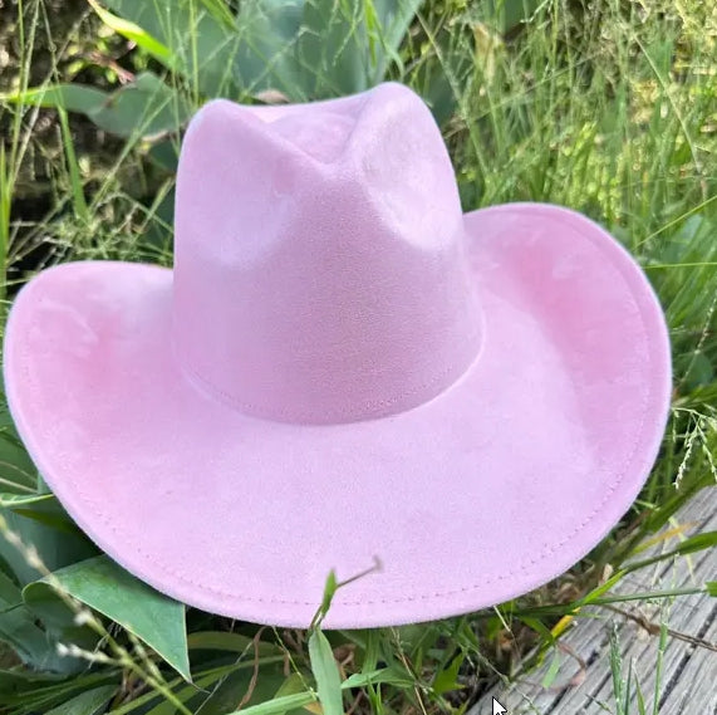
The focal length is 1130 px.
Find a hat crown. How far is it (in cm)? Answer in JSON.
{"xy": [322, 258], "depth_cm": 51.3}
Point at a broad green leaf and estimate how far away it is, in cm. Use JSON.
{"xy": [124, 606], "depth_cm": 47.4}
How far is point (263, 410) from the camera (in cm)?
54.3
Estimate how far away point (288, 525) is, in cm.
50.3
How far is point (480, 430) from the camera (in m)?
0.541
